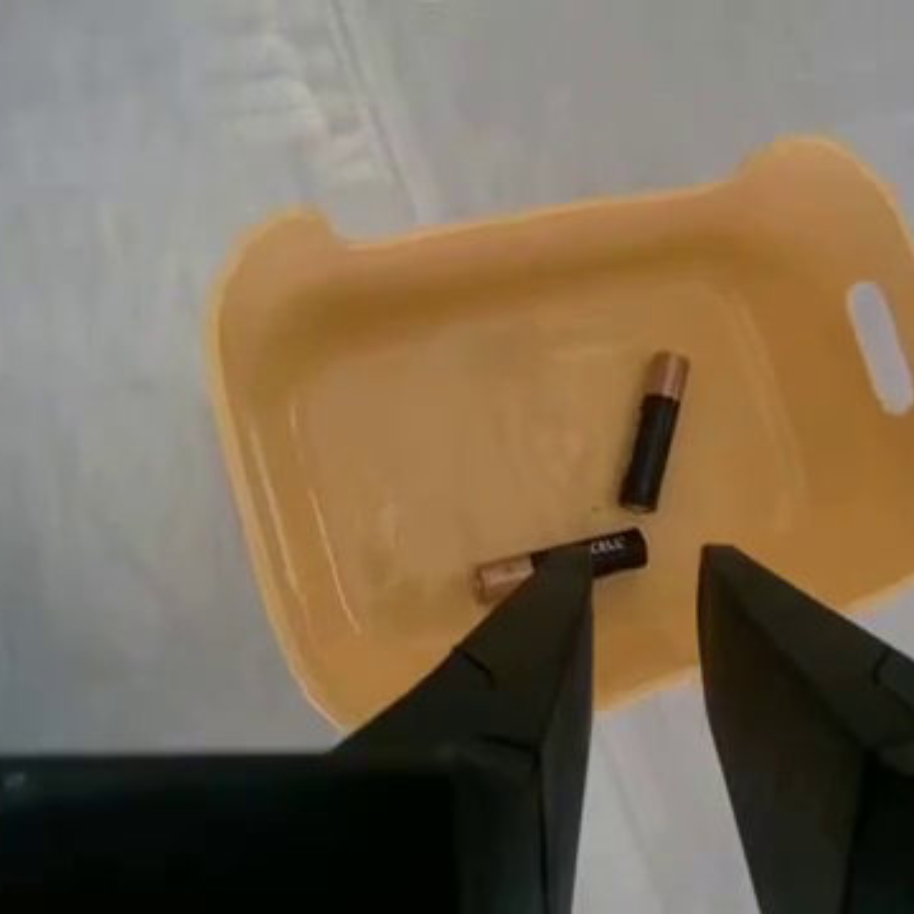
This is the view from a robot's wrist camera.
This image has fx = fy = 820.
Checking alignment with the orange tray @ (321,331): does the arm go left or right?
left
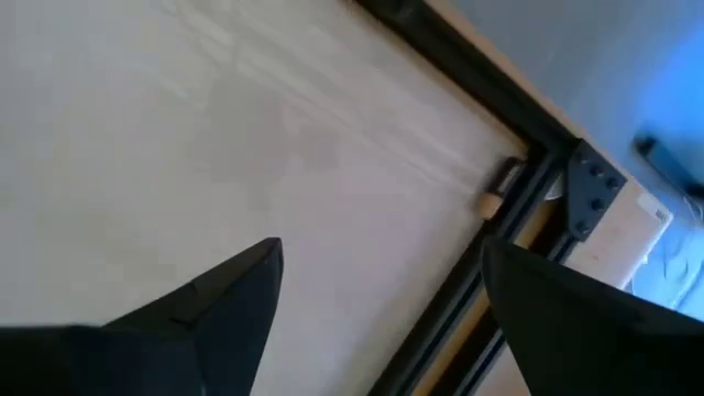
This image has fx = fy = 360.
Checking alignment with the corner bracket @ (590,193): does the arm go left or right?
right
